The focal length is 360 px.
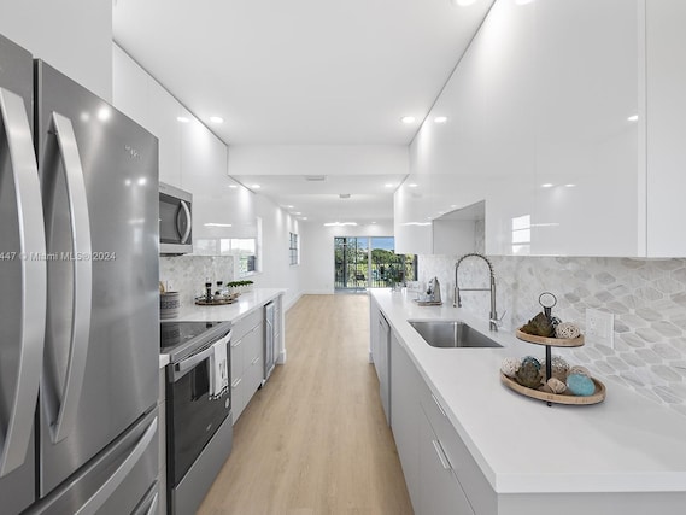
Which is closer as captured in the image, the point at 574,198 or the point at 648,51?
the point at 648,51

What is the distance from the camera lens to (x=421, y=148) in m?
3.14

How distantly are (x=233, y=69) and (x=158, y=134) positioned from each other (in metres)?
0.64

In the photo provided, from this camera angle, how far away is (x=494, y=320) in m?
2.10

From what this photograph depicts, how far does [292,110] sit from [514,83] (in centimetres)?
193

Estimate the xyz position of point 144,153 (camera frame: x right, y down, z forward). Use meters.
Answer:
(-0.69, -0.36, 1.25)

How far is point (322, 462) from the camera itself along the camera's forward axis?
2350mm

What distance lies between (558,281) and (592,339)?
32cm

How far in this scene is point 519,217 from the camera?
1.33 meters

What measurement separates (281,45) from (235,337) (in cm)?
200

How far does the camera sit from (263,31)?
187cm

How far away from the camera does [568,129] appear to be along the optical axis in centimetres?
102

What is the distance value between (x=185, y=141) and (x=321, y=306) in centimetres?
660

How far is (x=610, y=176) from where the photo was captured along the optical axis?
2.82ft

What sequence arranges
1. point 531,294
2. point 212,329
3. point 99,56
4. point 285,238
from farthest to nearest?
point 285,238
point 212,329
point 531,294
point 99,56

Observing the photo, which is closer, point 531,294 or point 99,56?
point 99,56

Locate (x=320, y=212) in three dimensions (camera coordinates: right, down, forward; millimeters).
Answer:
(-585, -1152, 9172)

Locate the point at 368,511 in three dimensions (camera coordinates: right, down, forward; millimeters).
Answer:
(137, 1363, 1903)

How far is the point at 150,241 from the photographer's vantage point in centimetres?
128

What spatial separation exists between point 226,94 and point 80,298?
7.20ft

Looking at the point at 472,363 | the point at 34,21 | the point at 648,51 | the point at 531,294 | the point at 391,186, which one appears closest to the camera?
the point at 648,51

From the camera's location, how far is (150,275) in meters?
1.28
